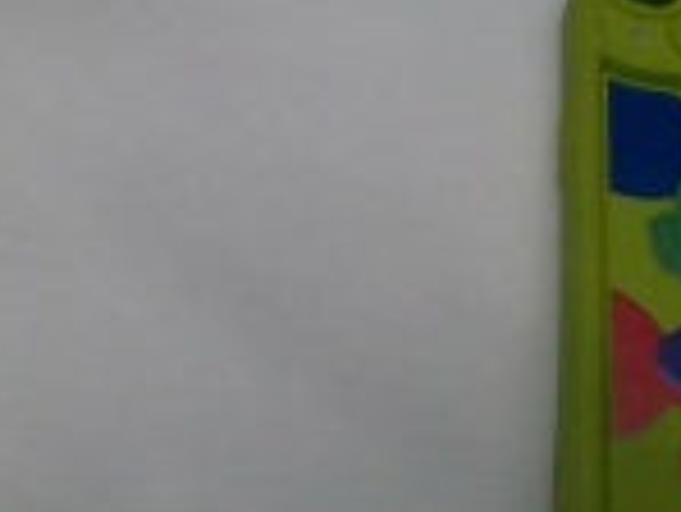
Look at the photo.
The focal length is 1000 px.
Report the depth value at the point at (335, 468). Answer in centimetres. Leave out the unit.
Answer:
16.1
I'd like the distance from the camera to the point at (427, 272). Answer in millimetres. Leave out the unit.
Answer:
184
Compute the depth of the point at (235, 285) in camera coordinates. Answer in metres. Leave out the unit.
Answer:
0.180
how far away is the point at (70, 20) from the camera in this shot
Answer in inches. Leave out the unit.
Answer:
8.6
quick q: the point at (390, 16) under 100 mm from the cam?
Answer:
No
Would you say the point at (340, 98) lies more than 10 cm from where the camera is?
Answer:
Yes
